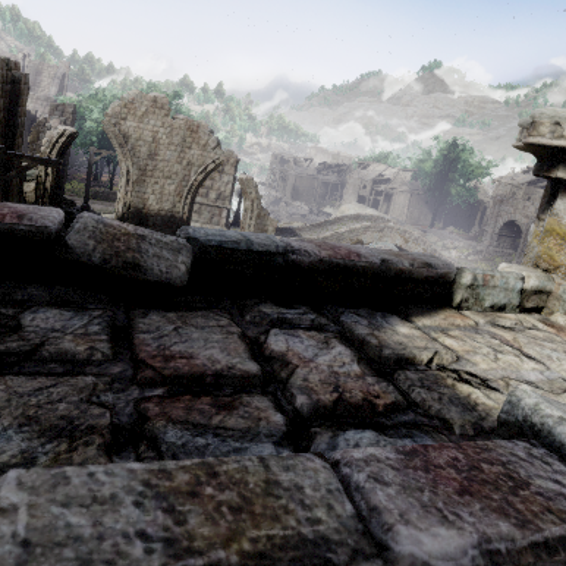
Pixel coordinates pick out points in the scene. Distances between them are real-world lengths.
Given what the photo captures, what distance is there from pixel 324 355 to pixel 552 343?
5.10ft

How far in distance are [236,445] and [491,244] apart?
51508 mm

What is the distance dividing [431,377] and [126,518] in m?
1.52

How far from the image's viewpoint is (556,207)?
322 cm

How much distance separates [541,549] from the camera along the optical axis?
2.75ft

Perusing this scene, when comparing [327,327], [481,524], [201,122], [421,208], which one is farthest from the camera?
[421,208]

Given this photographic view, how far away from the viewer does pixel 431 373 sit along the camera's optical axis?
2.01 meters

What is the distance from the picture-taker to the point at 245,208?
23.2m

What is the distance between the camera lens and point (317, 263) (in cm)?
255

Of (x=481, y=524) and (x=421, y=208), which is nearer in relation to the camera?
(x=481, y=524)

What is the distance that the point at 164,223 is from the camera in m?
22.2

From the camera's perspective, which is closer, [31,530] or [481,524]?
[31,530]

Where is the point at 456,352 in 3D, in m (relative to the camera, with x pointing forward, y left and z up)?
(2.29, -0.84, -0.32)

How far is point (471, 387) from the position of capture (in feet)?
6.42

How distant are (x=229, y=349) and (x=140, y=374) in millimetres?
386

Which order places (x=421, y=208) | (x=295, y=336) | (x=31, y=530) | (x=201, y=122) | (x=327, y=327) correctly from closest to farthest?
(x=31, y=530) < (x=295, y=336) < (x=327, y=327) < (x=201, y=122) < (x=421, y=208)

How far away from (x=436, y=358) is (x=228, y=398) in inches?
42.4

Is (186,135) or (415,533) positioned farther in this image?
(186,135)

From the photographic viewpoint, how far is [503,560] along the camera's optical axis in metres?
0.80

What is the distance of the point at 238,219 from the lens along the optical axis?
4156 cm

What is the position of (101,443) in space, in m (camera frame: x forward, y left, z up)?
(1.23, 0.45, -0.40)

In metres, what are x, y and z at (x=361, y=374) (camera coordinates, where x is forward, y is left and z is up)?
(1.87, -0.31, -0.35)

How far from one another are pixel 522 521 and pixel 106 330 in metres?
1.45
